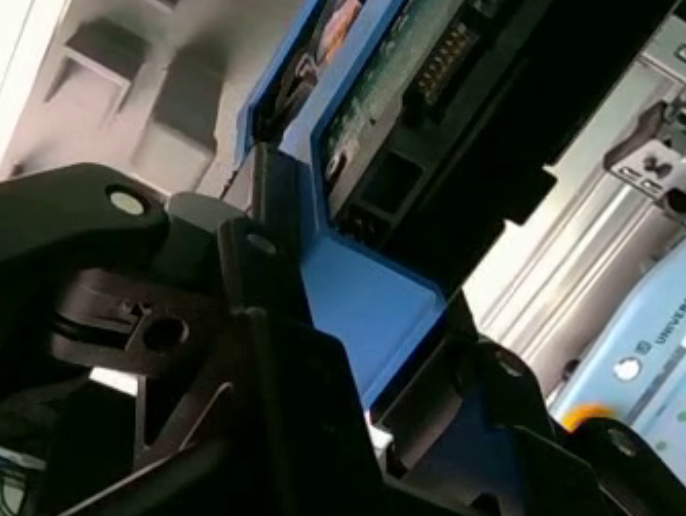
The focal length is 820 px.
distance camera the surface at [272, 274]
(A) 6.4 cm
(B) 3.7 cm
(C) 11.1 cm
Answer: (C) 11.1 cm
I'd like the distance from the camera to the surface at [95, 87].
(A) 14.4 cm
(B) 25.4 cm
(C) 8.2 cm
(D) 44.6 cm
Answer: (D) 44.6 cm
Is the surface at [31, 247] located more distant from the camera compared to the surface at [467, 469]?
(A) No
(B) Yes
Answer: (A) No
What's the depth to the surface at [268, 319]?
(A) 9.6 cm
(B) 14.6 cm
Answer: (A) 9.6 cm
